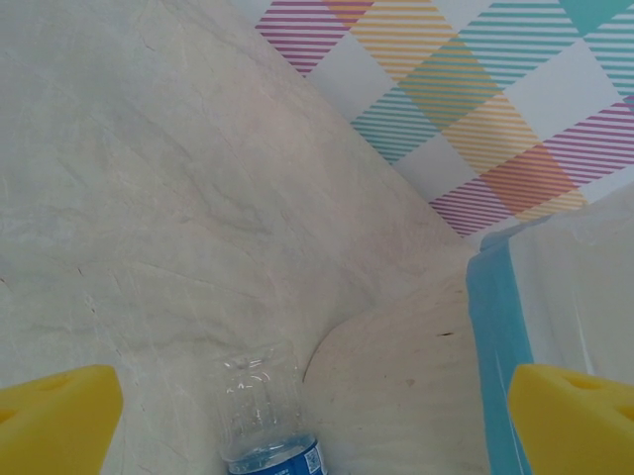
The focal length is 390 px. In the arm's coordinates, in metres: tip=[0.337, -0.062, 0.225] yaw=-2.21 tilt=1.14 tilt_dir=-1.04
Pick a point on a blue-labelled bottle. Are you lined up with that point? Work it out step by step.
Blue-labelled bottle: at (265, 435)
Going straight down, the gripper lands at: (90, 434)
Gap right in the image: about 0.122 m
Gap up in the image: about 0.003 m
Image right, in the arm's axes = (cos(yaw), sin(yaw)) = (cos(-2.21), sin(-2.21)) = (-0.597, -0.803)
Image up, in the arm's axes = (-sin(yaw), cos(yaw)) = (0.803, -0.597)
Move = gap right * image right + gap up * image up = 0.122 * (-0.597, -0.803) + 0.003 * (0.803, -0.597) = (-0.070, -0.100) m
Goal = tip + move = (0.337, -0.062) + (-0.070, -0.100) = (0.267, -0.162) m
Length of the move = sqrt((-0.070)^2 + (-0.100)^2) = 0.122 m
Lined up (within 0.02 m)? 0.122 >= 0.02, so no
